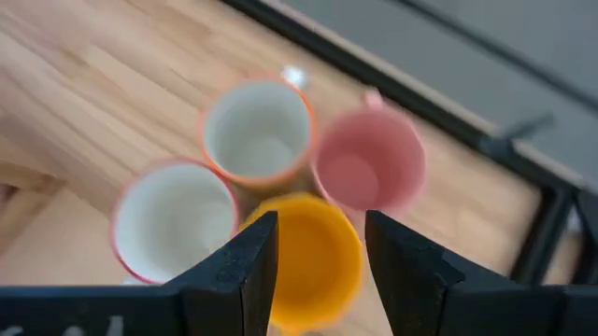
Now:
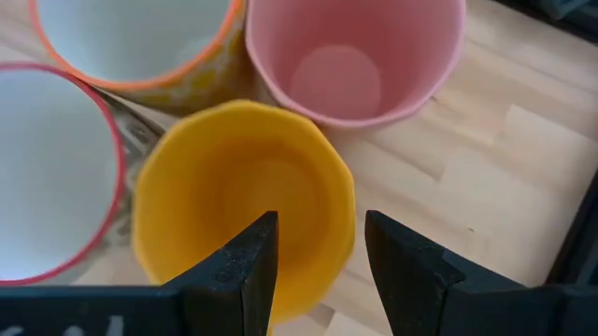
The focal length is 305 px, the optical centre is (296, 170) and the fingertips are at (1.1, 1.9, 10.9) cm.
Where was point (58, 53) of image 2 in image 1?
[209, 157]
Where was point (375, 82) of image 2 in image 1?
[374, 183]
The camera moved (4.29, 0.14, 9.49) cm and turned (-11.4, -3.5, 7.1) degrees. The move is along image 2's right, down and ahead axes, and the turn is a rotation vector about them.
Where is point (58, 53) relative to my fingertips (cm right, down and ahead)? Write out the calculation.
Same point in image 1: (209, 157)
Lens distortion: small
Corrected for the turn = (209, 157) rotated by (11.4, 3.5, -7.1) degrees = (222, 106)
Parallax in x = 222 - 58 = 164 px
Pixels from centre = 222 - 296 = -74 px
Depth = (focal length × move right - pixels from centre × move ahead) / parallax = (305 × 4.29 - (-74) × 9.49) / 164 = (1308.45 - (-702.26)) / 164 = 2010.71 / 164 = 12.3 cm
Right of the camera = (x - centre x) × depth / focal length = (58 - 296) × 12.3 / 305 = -9.6 cm
Down from the camera = (y - centre y) × depth / focal length = (53 - 170) × 12.3 / 305 = -4.7 cm
From the fingertips = (right, down, depth) - fingertips = (-9.6, -4.7, 12.3) - (1.1, 1.9, 10.9) = (-10.7, -6.6, 1.4) cm
Between the fingers? no
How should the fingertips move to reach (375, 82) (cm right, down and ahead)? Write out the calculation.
Same point in image 1: (374, 183)
Lens distortion: small
Corrected for the turn = (374, 183) rotated by (11.4, 3.5, -7.1) degrees = (393, 110)
Parallax in y = 110 - 82 = 28 px
Pixels from centre = 110 - 170 = -60 px
Depth = (focal length × move down - pixels from centre × move ahead) / parallax = (305 × 0.14 - (-60) × 9.49) / 28 = (42.7 - (-569.4)) / 28 = 612.1 / 28 = 21.9 cm
Right of the camera = (x - centre x) × depth / focal length = (375 - 296) × 21.9 / 305 = 5.7 cm
Down from the camera = (y - centre y) × depth / focal length = (82 - 170) × 21.9 / 305 = -6.3 cm
From the fingertips = (right, down, depth) - fingertips = (5.7, -6.3, 21.9) - (1.1, 1.9, 10.9) = (4.6, -8.2, 11.0) cm
Between the fingers? no
